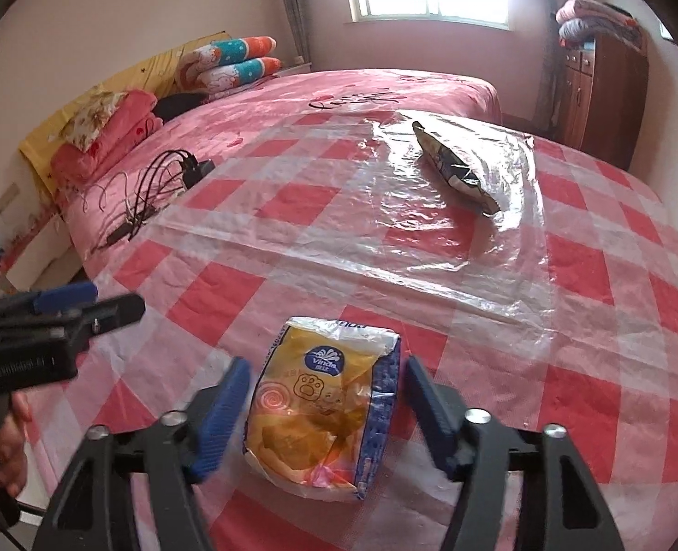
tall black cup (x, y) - tall black cup not visible
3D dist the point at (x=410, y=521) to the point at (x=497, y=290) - 0.125 m
